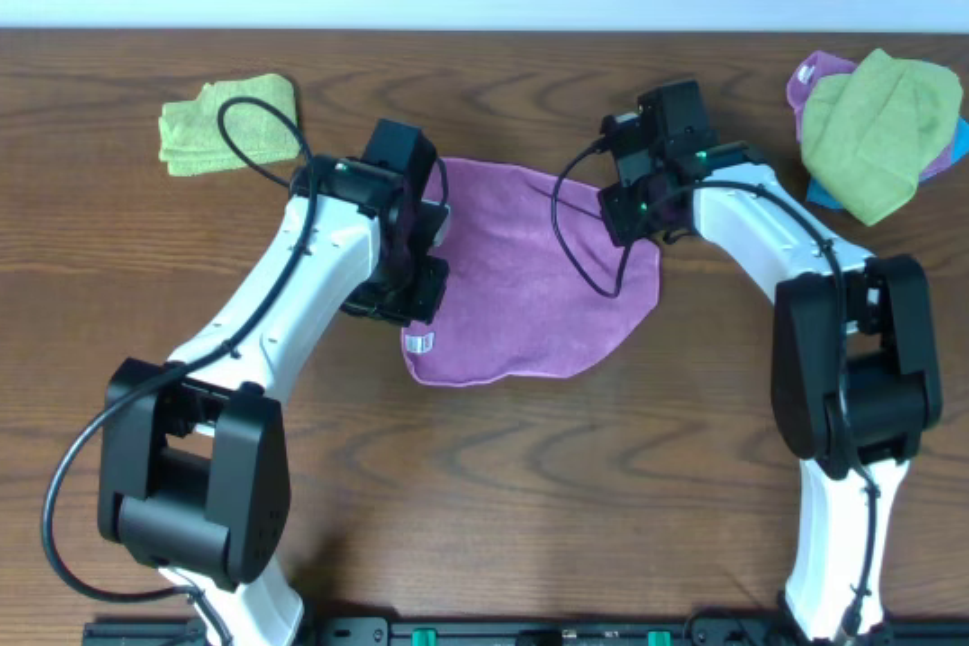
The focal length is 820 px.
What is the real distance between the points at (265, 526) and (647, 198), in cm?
50.8
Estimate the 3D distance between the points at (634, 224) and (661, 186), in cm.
15.1
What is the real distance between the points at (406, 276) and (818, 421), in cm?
36.7
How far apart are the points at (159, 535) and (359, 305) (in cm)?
32.9
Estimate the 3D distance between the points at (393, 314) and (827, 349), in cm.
39.0
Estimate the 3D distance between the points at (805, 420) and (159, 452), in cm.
40.7
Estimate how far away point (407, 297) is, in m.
0.758
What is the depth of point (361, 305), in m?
0.761
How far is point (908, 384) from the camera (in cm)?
53.7
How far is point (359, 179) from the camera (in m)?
0.595
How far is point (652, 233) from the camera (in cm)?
88.1
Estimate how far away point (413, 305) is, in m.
0.758
